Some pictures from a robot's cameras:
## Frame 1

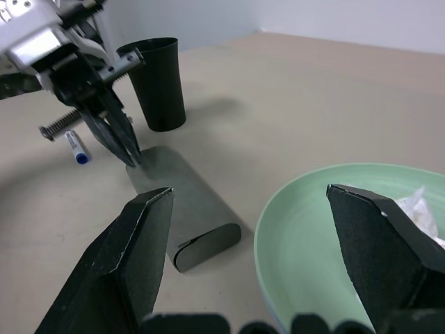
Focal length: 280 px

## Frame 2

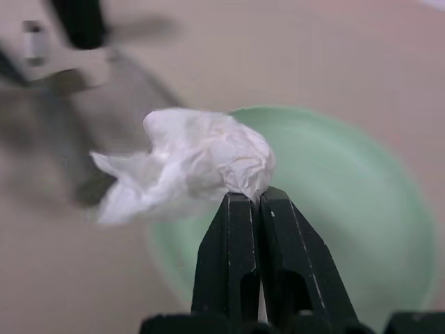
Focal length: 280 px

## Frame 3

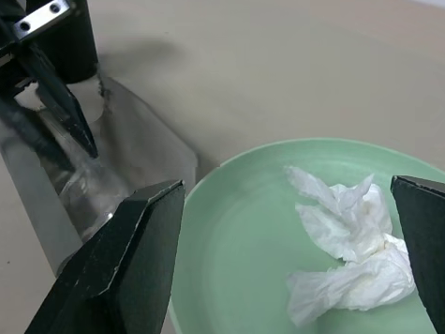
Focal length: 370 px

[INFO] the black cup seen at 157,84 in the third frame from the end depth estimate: 35.3 cm.
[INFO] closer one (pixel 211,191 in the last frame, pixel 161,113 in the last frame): Pixel 211,191 in the last frame.
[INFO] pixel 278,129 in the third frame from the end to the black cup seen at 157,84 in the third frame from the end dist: 16.8 cm.
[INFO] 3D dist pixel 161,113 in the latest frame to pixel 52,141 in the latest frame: 11.9 cm.
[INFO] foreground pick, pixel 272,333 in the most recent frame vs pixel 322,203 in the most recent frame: Pixel 272,333 in the most recent frame.
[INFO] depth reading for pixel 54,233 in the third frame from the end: 26.3 cm.
